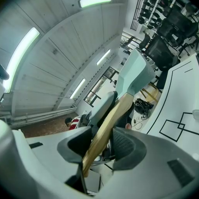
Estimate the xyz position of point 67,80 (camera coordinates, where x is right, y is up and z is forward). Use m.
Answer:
(-1.465, 0.843, 2.401)

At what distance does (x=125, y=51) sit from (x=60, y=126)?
6.59m

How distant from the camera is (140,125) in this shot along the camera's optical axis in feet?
3.63

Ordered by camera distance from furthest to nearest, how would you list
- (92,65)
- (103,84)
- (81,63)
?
(103,84)
(92,65)
(81,63)

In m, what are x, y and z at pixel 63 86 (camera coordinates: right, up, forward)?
(-1.690, 0.612, 2.529)

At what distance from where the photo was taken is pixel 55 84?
200.3 centimetres

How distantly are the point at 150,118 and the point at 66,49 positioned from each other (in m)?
2.29

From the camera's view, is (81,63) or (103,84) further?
(103,84)

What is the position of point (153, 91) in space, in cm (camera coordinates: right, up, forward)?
(120.9, 17.5, 101.8)

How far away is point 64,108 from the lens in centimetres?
356.1

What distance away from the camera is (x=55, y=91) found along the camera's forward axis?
7.385ft

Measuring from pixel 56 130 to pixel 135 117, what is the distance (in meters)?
3.44

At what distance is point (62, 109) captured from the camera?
10.412 feet

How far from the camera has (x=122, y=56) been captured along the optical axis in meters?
3.58

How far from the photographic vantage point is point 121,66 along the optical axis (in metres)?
3.54

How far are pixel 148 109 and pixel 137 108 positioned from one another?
0.977 feet

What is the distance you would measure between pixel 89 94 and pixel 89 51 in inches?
104.57

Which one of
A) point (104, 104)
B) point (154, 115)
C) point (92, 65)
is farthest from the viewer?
point (92, 65)

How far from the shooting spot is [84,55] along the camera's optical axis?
209.7 cm

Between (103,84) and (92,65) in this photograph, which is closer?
(92,65)

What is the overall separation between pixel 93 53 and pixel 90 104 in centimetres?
307.2

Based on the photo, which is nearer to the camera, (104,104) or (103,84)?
(104,104)

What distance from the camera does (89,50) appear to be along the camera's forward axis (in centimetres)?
205.3
